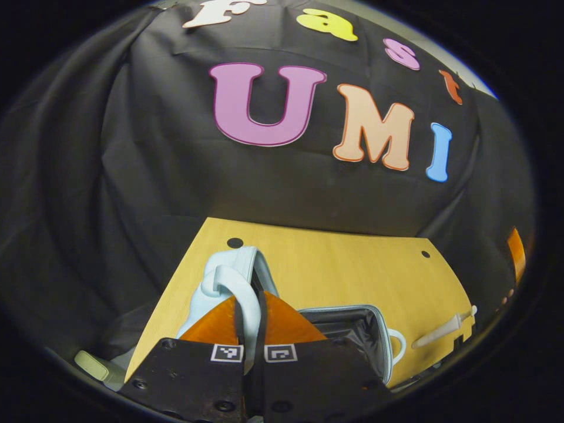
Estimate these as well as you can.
What depth does the camera see point (x=292, y=305) at (cm)?
40 cm
Give the range difference of point (x=186, y=89) relative to the suitcase lid at (x=232, y=281). Give it in cm.
26 cm
How far away does point (x=343, y=113) sit from the point where this was shot (cm)?
47 cm
Quick check: how far is point (x=186, y=89) from the wooden table at (x=349, y=264) (cm)?
79 cm
How far does the suitcase lid at (x=232, y=281) sit from point (x=343, y=113) (cm)?
56 cm
Taking depth into account, what's the distance between point (x=375, y=262) and point (x=224, y=181) (cm)?
60 cm
Assess if point (x=264, y=341) is at a larger distance from the camera than point (x=375, y=262). Answer yes or no.
no
What depth does the camera see the wooden table at (x=349, y=264) at (cm)?
56 cm
